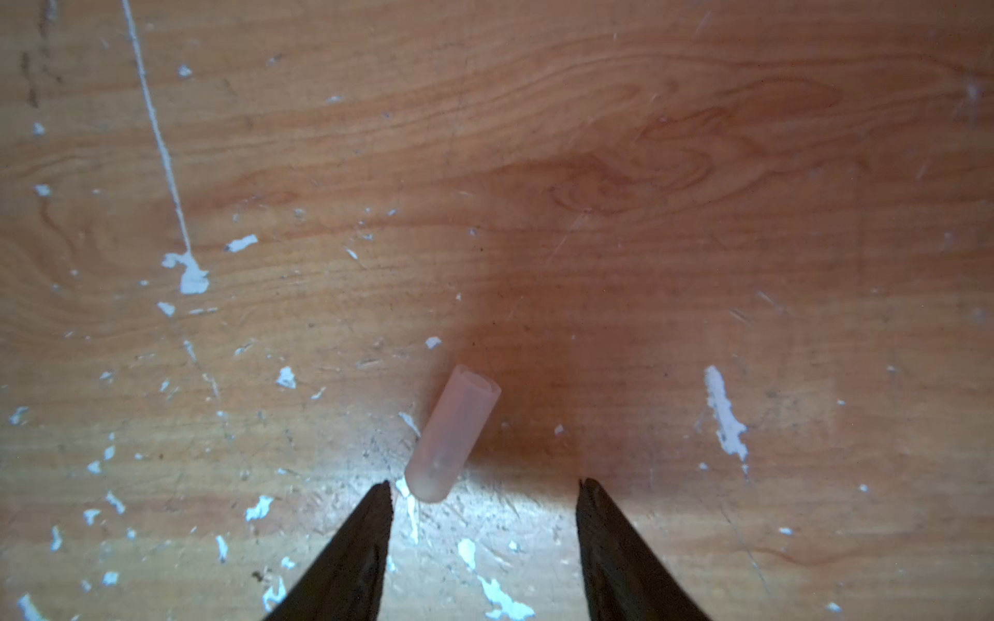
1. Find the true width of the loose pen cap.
1.6 cm.
